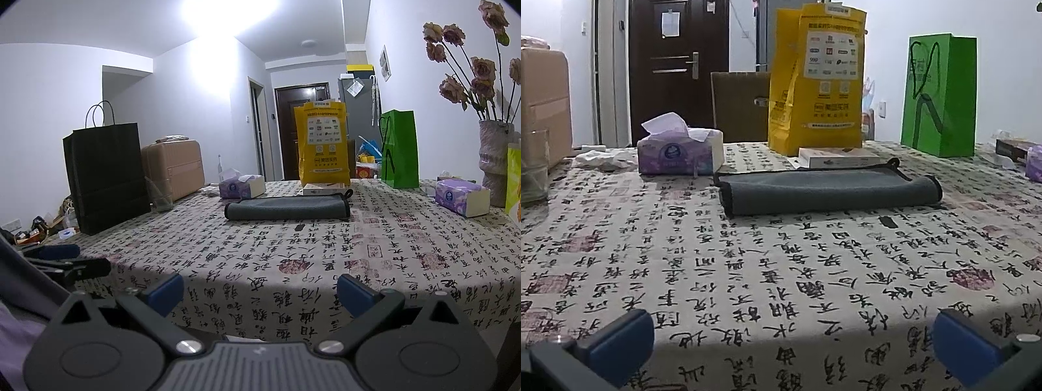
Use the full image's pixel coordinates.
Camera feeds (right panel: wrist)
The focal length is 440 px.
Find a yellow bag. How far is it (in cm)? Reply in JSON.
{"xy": [816, 88], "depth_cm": 83.6}
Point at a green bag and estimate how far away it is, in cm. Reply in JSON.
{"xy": [940, 95], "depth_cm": 89.1}
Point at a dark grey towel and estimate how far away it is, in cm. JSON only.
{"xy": [829, 195], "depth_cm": 54.3}
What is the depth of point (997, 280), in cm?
36.5
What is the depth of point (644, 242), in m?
0.444
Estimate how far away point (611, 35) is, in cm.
400.8
